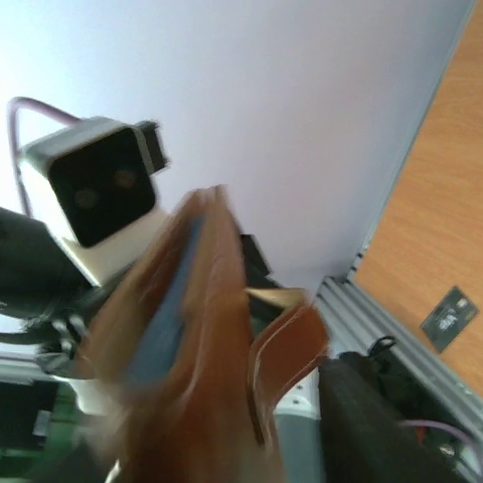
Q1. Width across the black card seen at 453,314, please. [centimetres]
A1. approx. 4.6 cm

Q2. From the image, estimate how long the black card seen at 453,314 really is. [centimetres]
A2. approx. 8.1 cm

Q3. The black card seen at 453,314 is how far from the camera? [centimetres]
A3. approx. 53.8 cm

